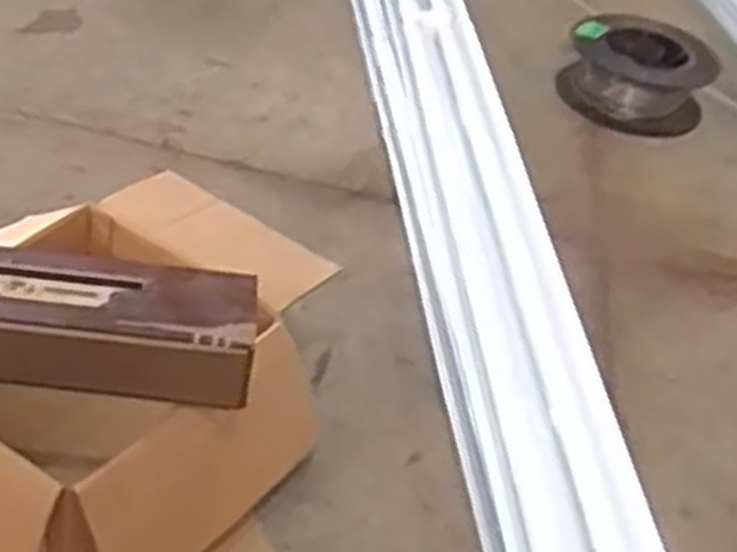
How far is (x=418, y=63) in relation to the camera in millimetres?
1545

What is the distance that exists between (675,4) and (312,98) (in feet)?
3.102

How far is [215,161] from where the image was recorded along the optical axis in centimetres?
151.3

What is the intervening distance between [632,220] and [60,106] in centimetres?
86.3

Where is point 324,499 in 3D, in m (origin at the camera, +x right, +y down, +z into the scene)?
(-0.047, 0.227, 1.087)

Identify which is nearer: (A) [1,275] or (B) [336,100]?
(A) [1,275]

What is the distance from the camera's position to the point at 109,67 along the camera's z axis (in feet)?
5.418

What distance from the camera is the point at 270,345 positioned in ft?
3.482

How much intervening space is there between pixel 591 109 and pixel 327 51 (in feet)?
1.497

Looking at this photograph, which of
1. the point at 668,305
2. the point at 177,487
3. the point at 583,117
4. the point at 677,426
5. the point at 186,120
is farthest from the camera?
the point at 583,117

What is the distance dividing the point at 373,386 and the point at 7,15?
97.9 centimetres

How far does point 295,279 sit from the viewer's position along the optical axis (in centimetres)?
114.7

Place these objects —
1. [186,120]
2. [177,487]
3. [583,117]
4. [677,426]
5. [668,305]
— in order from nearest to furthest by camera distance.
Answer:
[177,487]
[677,426]
[668,305]
[186,120]
[583,117]

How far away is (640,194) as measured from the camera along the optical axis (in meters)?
1.670

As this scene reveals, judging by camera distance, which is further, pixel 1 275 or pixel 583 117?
pixel 583 117

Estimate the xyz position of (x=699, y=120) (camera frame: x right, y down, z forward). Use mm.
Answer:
(550, -266, 1861)

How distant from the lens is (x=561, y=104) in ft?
6.063

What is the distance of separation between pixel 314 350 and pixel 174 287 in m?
0.318

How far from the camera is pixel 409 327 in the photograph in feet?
4.270

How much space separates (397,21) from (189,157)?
0.383 metres

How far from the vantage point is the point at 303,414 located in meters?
1.075

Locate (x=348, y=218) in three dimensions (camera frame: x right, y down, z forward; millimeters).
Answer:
(-29, -81, 1472)

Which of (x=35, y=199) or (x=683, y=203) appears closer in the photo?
(x=35, y=199)
